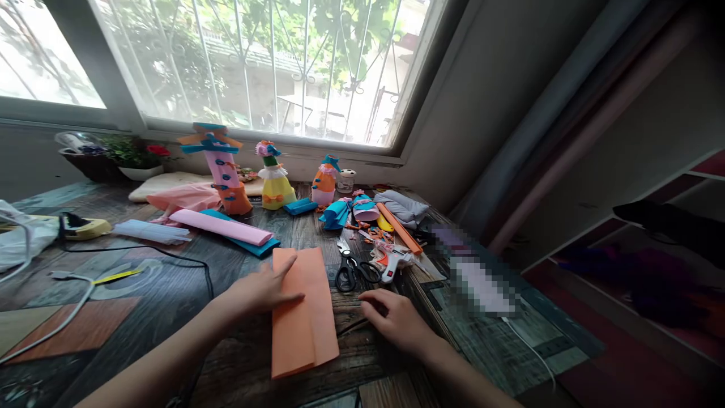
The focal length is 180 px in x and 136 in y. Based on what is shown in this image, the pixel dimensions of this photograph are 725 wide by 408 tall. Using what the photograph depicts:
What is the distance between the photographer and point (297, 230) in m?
0.493

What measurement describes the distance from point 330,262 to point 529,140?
3.001 ft

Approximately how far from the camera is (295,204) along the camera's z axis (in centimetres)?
56.4

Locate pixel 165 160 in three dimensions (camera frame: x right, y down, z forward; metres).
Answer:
(-0.671, -0.190, 0.605)

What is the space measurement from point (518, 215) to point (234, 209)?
1117 millimetres

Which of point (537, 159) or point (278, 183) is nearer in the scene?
point (278, 183)

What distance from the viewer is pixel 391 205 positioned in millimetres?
641

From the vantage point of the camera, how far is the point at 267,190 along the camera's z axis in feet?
1.706

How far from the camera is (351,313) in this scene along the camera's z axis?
31.2 cm

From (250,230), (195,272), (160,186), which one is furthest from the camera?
(160,186)

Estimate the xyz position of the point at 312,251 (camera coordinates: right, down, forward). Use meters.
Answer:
(-0.119, 0.158, 0.428)

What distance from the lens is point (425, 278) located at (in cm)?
41.3

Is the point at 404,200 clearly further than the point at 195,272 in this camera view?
Yes

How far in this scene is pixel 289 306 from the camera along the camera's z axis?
284mm

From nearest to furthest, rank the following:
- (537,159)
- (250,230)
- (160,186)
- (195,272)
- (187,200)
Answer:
(195,272) < (250,230) < (187,200) < (160,186) < (537,159)

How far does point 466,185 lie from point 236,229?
1154 millimetres

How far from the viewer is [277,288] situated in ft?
0.901

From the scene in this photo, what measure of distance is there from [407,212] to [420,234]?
108 mm

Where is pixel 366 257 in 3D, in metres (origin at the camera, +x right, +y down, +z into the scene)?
(0.011, 0.184, 0.442)

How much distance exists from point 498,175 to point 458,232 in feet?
1.448

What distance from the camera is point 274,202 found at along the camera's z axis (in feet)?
1.757

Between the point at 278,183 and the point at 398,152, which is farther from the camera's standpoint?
the point at 398,152

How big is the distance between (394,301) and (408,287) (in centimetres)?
14.5
